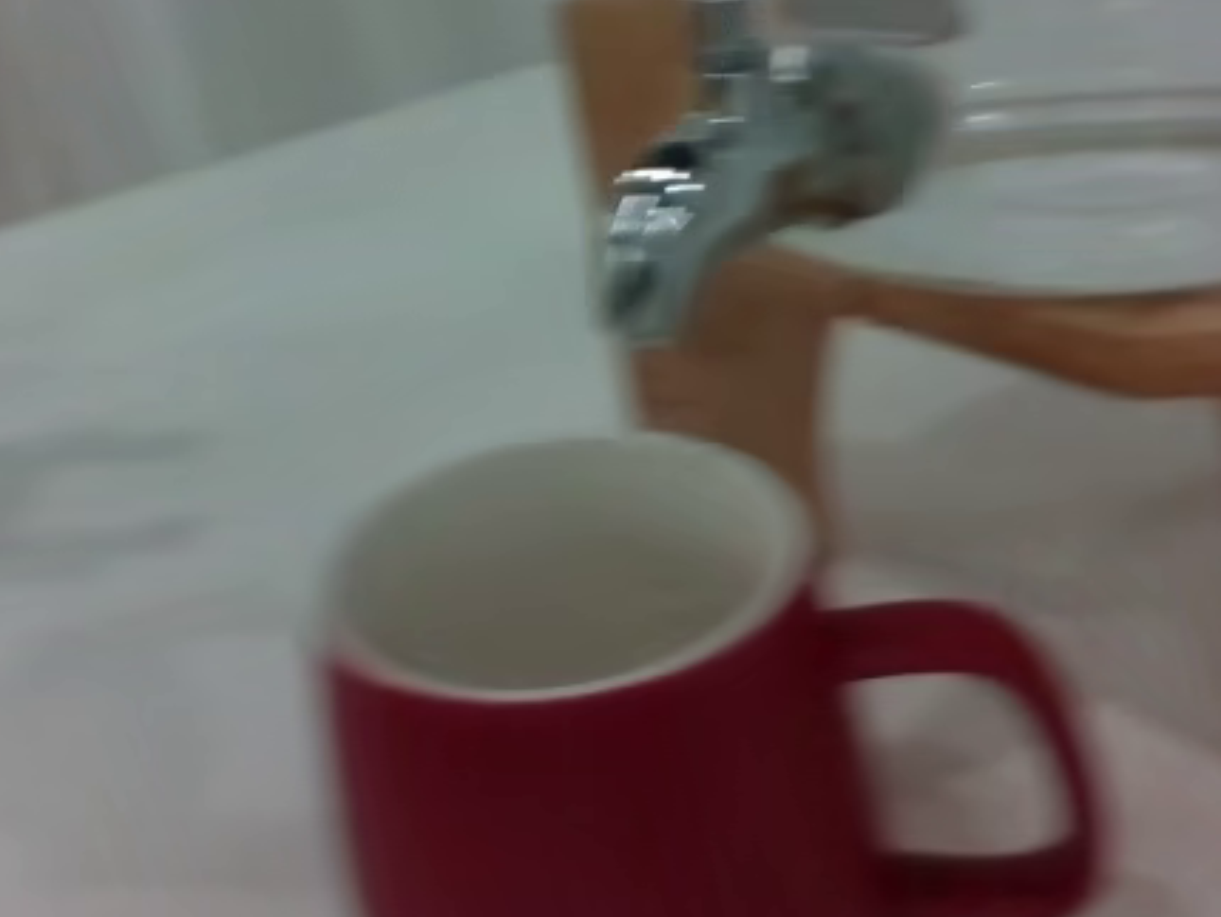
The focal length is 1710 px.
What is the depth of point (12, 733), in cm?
40.5
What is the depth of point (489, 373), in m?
0.542
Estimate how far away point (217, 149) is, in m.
1.395
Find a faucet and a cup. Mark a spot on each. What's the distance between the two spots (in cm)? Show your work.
Faucet: at (751, 154), depth ≈ 28.4 cm
Cup: at (648, 776), depth ≈ 24.5 cm
Gap in the image plane ≈ 9.5 cm
Depth gap = 28.4 - 24.5 = 3.9 cm
Total distance = √(gap in the image plane² + depth gap²) = √(9.5² + 3.9²) = 10.3 cm
